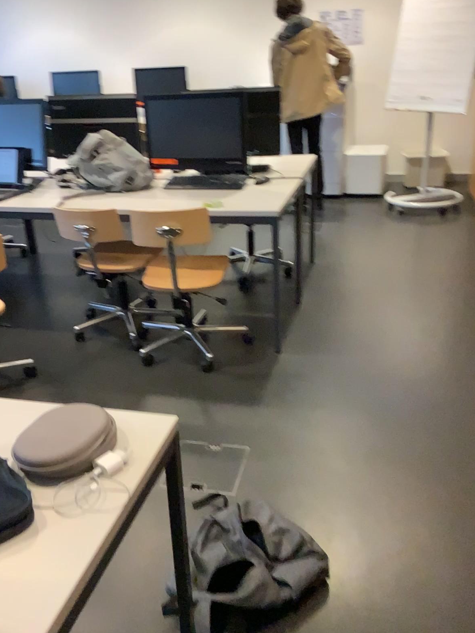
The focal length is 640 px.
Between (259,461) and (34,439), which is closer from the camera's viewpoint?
(34,439)

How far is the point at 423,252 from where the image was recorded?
4.49m

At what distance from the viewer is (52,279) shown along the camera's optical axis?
431cm

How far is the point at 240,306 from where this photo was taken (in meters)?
3.70

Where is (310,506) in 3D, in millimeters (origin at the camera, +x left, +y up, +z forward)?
(-245, -637, 2182)

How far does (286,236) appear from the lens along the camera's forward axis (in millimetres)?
3323

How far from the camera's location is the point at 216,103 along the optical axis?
338 centimetres

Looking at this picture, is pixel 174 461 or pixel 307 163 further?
pixel 307 163

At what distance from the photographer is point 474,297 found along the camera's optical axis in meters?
3.74

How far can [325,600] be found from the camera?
1.83 metres

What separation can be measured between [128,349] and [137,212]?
76 centimetres

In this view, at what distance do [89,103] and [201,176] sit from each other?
0.98 meters

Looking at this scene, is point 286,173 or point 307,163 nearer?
point 286,173

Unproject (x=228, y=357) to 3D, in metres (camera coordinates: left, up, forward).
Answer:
(0.04, -0.20, 3.18)

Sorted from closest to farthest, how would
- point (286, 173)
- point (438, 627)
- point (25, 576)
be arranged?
point (25, 576) < point (438, 627) < point (286, 173)

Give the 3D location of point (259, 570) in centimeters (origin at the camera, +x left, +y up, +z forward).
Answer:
(-6, -72, 183)

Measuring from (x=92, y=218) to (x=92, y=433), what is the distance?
2068mm

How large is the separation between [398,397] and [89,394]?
1357 mm

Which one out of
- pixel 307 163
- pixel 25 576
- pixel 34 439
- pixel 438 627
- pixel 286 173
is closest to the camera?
pixel 25 576

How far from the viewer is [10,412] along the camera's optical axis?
4.53 feet

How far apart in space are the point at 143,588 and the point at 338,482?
2.54ft

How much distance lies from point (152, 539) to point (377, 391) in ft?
4.07

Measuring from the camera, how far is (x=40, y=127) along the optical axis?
12.8 ft
